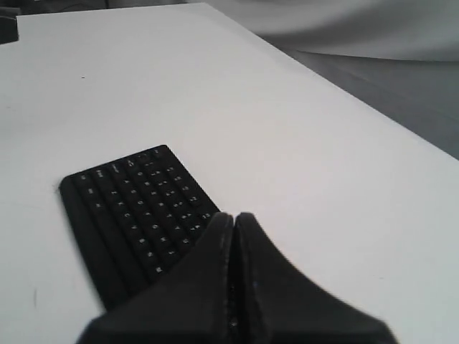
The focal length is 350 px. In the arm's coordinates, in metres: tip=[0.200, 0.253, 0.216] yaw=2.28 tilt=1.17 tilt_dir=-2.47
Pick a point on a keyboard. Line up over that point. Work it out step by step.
Keyboard: at (137, 208)
Where the gripper would land: below the image
Offset right in the image ≈ -0.080 m
Offset up in the image ≈ 0.186 m
Image right, in the arm's axes = (cos(yaw), sin(yaw)) = (cos(2.28), sin(2.28)) = (-0.651, 0.759)
Image up, in the arm's axes = (-sin(yaw), cos(yaw)) = (-0.759, -0.651)
Move = offset right · image right + offset up · image up = -0.080 · (-0.651, 0.759) + 0.186 · (-0.759, -0.651) = (-0.089, -0.182) m
New position = tip + move = (0.200, 0.253) + (-0.089, -0.182) = (0.111, 0.071) m
Distance to move = √((-0.089)² + (-0.182)²) = 0.203 m
Lined up before moving (within 0.02 m)? 0.203 ≥ 0.02, so no
